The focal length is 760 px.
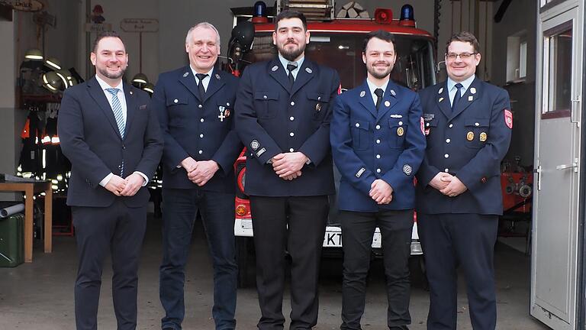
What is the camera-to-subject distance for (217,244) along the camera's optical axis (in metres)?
4.79

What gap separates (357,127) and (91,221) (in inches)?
63.9

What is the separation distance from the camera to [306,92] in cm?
459

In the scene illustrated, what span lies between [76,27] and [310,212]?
1076cm

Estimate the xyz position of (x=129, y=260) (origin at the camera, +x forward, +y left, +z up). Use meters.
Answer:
(4.46, 0.96, -0.56)

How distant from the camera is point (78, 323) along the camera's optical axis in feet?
14.2

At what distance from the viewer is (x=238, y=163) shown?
19.2ft

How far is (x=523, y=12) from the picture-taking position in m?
12.1

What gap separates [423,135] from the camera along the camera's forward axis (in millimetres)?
4488

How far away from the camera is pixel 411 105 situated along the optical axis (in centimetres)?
452

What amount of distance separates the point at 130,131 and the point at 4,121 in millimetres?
6446

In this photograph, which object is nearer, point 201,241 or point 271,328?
point 271,328

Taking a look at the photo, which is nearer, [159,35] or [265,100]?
[265,100]

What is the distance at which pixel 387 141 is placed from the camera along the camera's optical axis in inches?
178

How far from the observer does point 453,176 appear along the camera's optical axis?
4422 millimetres

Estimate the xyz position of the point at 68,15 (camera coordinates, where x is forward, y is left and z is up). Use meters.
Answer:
(13.46, 3.97, 2.64)

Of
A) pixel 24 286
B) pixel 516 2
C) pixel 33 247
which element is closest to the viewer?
pixel 24 286

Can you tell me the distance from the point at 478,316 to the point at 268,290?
1.26 m

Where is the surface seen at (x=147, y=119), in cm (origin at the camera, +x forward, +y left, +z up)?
(451, 86, 27)

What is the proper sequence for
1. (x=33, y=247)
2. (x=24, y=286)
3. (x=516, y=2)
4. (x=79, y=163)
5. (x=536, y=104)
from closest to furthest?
(x=79, y=163)
(x=536, y=104)
(x=24, y=286)
(x=33, y=247)
(x=516, y=2)

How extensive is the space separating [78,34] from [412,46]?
917cm

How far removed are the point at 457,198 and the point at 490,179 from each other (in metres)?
0.23

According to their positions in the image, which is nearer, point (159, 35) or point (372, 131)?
point (372, 131)
